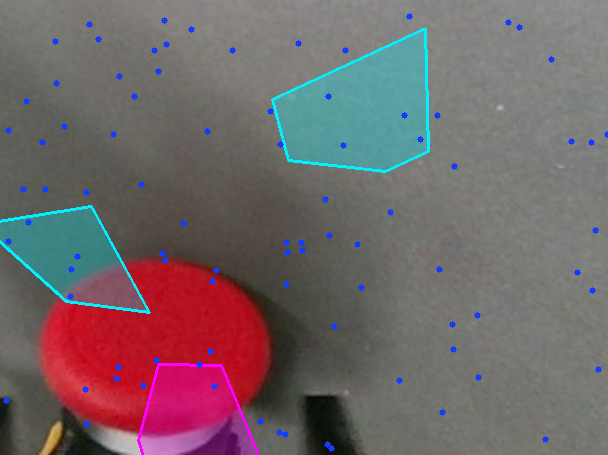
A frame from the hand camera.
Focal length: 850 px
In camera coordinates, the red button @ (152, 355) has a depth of 137 millimeters.
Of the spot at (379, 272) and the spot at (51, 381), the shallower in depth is the spot at (51, 381).
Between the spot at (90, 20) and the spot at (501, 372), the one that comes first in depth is the spot at (90, 20).
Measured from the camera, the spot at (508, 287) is 154 millimeters away.
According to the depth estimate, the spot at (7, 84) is 145 millimeters from the camera.
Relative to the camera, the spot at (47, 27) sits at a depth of 139 millimeters.
